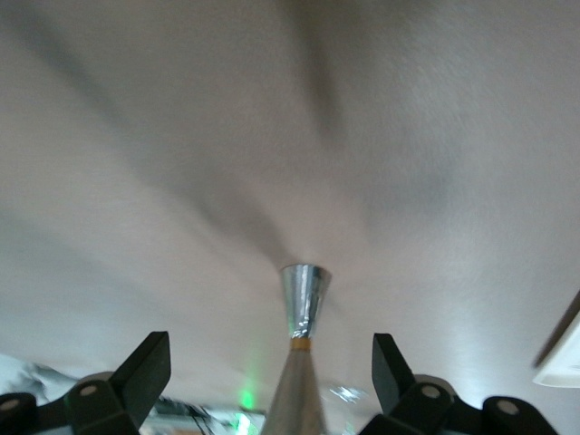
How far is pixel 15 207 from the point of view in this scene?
0.721ft

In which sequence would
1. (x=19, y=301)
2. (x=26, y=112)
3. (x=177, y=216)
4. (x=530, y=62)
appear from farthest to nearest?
(x=19, y=301), (x=177, y=216), (x=26, y=112), (x=530, y=62)

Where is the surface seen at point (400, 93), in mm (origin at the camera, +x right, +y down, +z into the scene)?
(40, -48, 131)

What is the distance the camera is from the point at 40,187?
20.0 cm

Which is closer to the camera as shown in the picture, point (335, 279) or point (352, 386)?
point (335, 279)

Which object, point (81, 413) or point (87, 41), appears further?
point (87, 41)

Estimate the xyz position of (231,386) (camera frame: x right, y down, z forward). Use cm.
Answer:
(-12.9, 34.6, 73.3)

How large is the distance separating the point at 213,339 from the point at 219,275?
19.7 cm

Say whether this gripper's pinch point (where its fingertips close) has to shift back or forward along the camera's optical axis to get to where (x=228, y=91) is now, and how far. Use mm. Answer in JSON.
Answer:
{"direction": "back", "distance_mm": 28}

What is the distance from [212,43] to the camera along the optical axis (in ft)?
0.398

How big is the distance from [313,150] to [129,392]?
0.118 metres

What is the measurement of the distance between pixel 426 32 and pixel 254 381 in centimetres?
67.7

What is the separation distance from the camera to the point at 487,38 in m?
0.112

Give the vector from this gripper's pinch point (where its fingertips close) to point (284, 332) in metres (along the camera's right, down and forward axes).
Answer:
(0.001, 0.060, 0.223)

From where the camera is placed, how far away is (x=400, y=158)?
0.158 meters

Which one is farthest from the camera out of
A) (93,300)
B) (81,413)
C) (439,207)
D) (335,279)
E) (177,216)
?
(93,300)

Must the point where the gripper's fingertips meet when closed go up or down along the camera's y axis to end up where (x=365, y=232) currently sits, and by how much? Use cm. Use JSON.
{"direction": "up", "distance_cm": 5.6}

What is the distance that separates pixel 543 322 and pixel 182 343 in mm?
408

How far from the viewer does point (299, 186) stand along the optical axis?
18.0 cm

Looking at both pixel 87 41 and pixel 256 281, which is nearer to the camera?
pixel 87 41

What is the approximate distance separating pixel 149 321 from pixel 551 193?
0.389 meters

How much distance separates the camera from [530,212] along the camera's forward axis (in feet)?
0.596

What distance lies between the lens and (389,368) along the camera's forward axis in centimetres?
12.2

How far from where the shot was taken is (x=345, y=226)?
8.12 inches

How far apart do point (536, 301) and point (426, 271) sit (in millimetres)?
102

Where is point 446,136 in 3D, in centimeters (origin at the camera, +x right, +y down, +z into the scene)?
(6.4, -3.5, 14.5)

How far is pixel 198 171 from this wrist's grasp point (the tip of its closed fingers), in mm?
96
